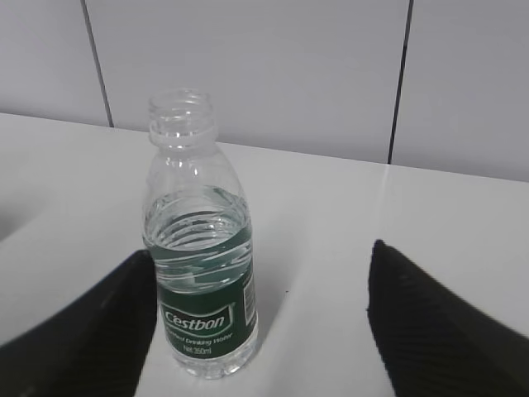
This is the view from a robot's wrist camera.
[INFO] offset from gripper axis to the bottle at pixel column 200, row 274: 3.1cm to the left, 5.6cm down
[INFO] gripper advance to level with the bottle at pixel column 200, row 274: 7.3cm
